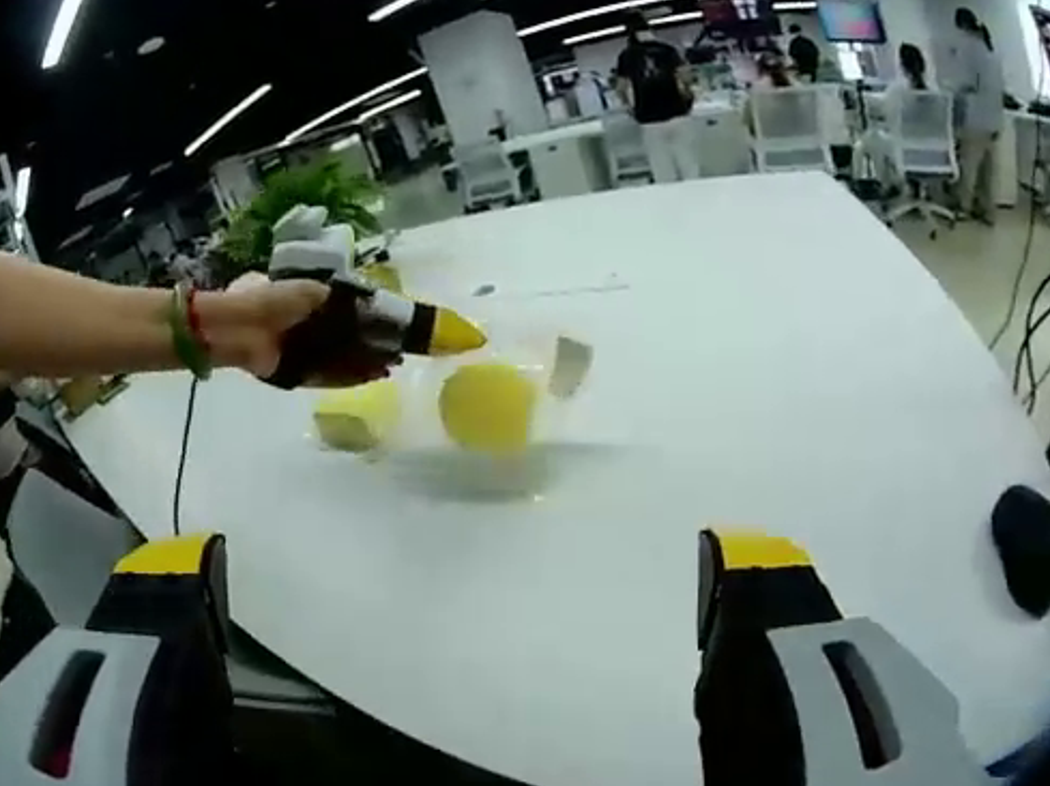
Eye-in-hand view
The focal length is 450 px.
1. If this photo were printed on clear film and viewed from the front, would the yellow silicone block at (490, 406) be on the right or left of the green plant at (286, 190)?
right
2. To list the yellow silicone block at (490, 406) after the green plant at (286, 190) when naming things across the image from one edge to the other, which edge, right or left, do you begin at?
left
